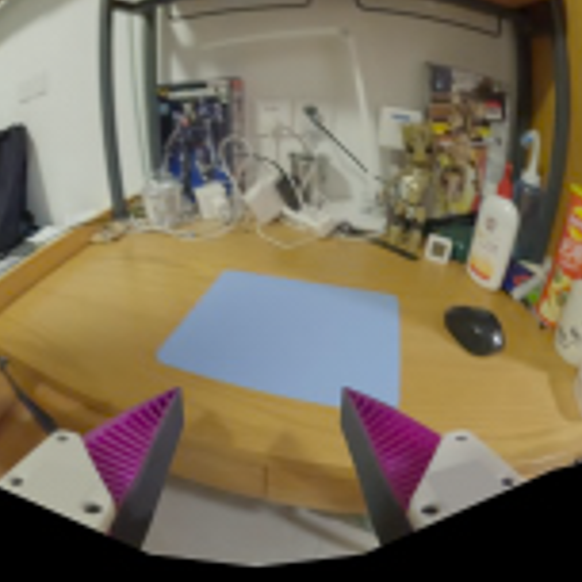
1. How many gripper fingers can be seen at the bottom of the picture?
Two fingers
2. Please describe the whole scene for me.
An open gripper with two fingers faces a wooden desk that has a plain blue mat in the middle and a black computer mouse to the right. Tangled white cables and adapters sit along the back, near a gold figure and some colourful boxes or pictures. Several bottles stand along the right side.
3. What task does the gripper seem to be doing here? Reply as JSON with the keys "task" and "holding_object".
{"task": "unclear; the open gripper is facing a desk, possibly about to handle something on it", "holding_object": false}
4. How far from the camera would you say the desk at pixel column 97, row 327 is?
About 40.1 cm.
5. Hey, which is nearer the camera, the spot at column 331, row 21 or the blue mat at pixel column 281, row 335?
The blue mat at pixel column 281, row 335.
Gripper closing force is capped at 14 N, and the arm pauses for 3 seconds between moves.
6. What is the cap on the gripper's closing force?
The gripper's closing force is capped at 14 N.
7. The spot at column 250, row 97 vs the mouse at pixel column 476, row 331, which is nearer the lens?
The mouse at pixel column 476, row 331.
